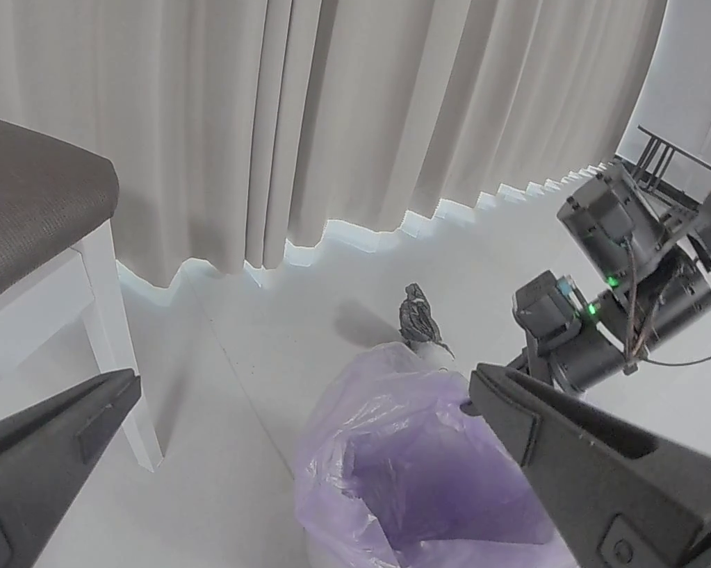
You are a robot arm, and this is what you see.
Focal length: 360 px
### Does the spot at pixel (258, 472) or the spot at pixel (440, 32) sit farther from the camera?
the spot at pixel (440, 32)

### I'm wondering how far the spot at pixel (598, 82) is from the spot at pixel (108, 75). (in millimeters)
1957 mm

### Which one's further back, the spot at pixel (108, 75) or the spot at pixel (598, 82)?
the spot at pixel (598, 82)

